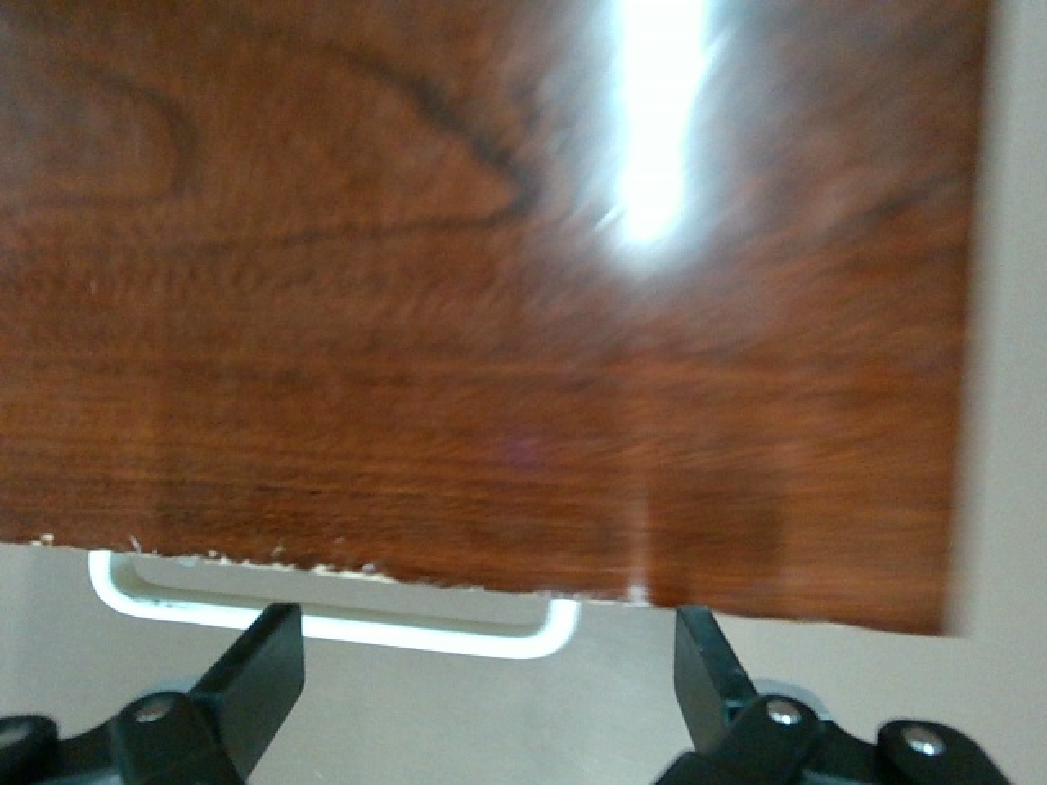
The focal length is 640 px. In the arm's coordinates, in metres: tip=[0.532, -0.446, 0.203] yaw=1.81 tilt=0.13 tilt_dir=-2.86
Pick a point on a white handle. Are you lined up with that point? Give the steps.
White handle: at (529, 638)
Spot straight below the gripper: (488, 639)
Offset right in the image ≈ 0.010 m
Offset up in the image ≈ -0.020 m
Image right, in the arm's axes = (cos(yaw), sin(yaw)) = (cos(1.81), sin(1.81)) = (-0.237, 0.972)
Image up, in the arm's axes = (-sin(yaw), cos(yaw)) = (-0.972, -0.237)
Move = offset right * image right + offset up * image up = 0.010 * (-0.237, 0.972) + (-0.020) * (-0.972, -0.237) = (0.017, 0.014) m
Target = tip + move = (0.532, -0.446) + (0.017, 0.014) = (0.549, -0.432) m
Distance to move = sqrt(0.017^2 + 0.014^2) = 0.022 m
Lined up (within 0.02 m)? 0.022 >= 0.02, so no
